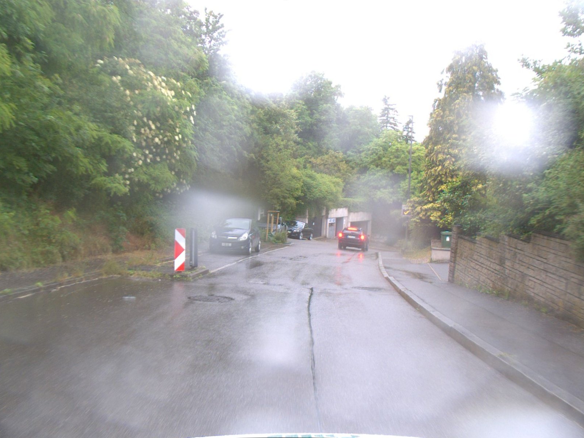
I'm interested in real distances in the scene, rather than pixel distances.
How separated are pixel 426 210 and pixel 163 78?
58.3 feet

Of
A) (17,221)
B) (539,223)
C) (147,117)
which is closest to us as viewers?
(539,223)

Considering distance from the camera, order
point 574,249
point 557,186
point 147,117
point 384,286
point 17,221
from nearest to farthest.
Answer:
point 574,249 < point 557,186 < point 17,221 < point 384,286 < point 147,117

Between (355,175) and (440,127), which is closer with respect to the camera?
(440,127)

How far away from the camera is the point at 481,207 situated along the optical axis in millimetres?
15549

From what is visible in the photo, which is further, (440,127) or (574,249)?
(440,127)

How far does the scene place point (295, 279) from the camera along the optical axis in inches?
608

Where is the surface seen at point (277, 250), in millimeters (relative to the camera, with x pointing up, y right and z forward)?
(-1420, -687, 27799)

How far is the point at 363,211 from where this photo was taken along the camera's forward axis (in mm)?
68489

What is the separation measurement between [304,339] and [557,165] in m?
5.96

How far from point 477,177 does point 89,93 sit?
11272 mm

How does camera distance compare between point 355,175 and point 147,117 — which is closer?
point 147,117

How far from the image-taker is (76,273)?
12.7 m

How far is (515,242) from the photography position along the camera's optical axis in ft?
37.8

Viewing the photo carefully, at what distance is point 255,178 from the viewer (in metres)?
37.5

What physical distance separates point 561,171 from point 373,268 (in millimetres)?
11642

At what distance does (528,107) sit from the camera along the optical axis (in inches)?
507

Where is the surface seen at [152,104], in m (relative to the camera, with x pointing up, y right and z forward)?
(3.33, -4.29, 17.98)

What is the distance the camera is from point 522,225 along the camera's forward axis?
12.1m

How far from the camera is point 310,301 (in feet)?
37.6

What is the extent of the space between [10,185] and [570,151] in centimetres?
1224

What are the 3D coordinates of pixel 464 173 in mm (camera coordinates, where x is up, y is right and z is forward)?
(1098, 4312, 14811)

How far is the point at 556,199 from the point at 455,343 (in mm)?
3099
